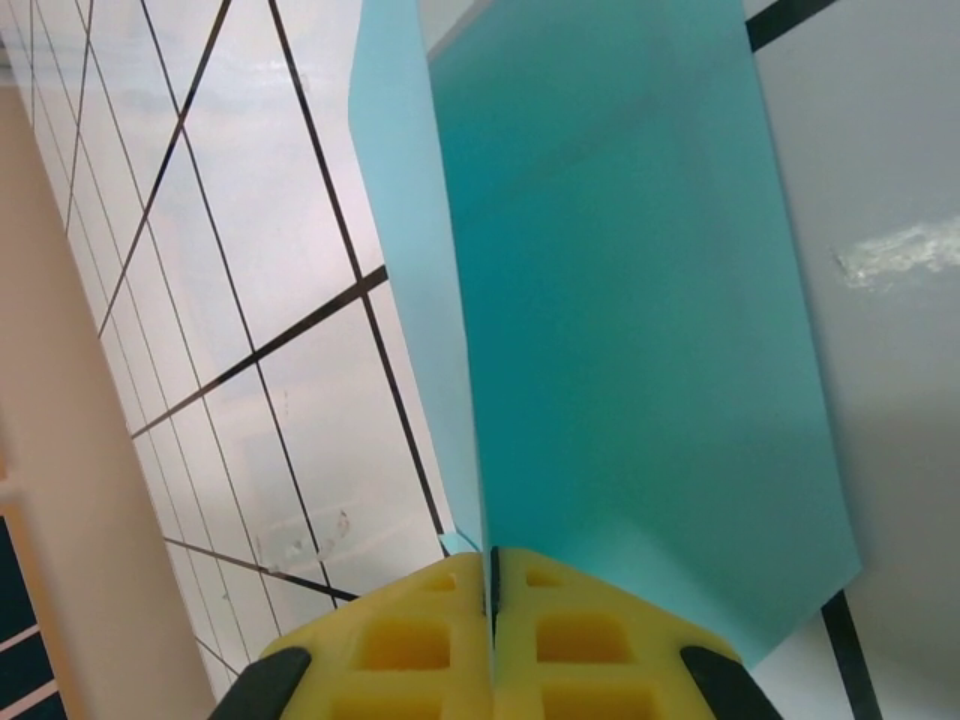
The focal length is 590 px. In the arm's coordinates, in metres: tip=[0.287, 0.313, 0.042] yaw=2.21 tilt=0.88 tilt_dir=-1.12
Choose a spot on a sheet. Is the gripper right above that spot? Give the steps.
Sheet: at (630, 330)
Spot straight below the gripper: (600, 522)
Error right in the picture ≈ 0.004 m
Error up in the picture ≈ 0.038 m
Picture right, in the arm's axes = (cos(yaw), sin(yaw)) = (cos(2.21), sin(2.21)) = (-0.597, 0.803)
Picture up, in the arm's axes = (-sin(yaw), cos(yaw)) = (-0.803, -0.597)
Move = error right × picture right + error up × picture up = 0.004 × (-0.597, 0.803) + 0.038 × (-0.803, -0.597) = (-0.033, -0.019) m
Target = tip + move = (0.287, 0.313) + (-0.033, -0.019) = (0.254, 0.294) m
Length of the move = √((-0.033)² + (-0.019)²) = 0.038 m
Lined up (within 0.02 m)? 0.038 ≥ 0.02, so no
